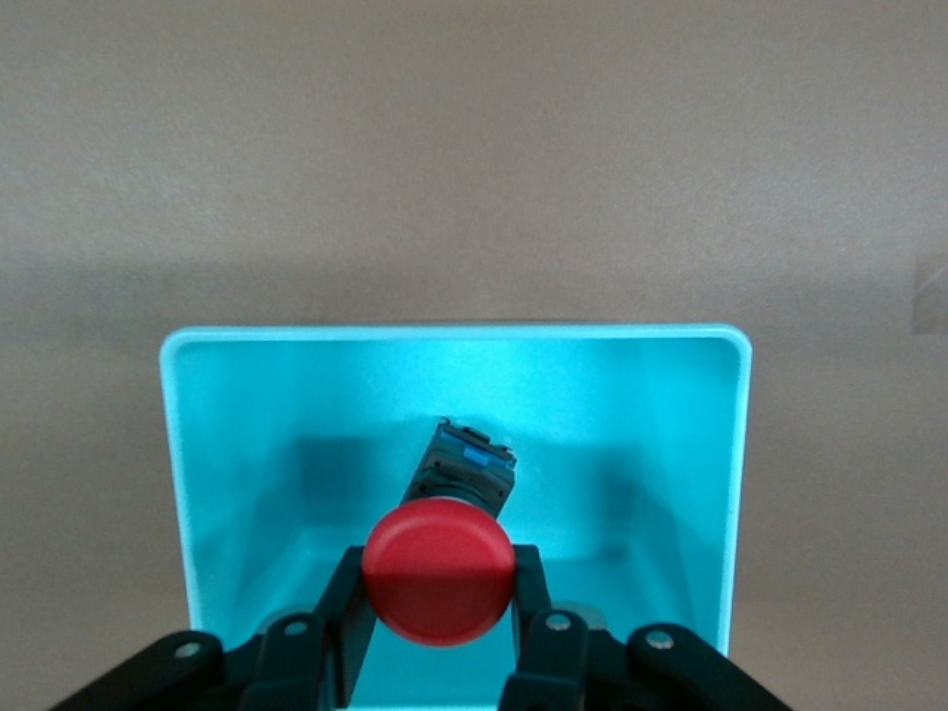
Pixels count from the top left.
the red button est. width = 3.7 cm
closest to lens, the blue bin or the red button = the red button
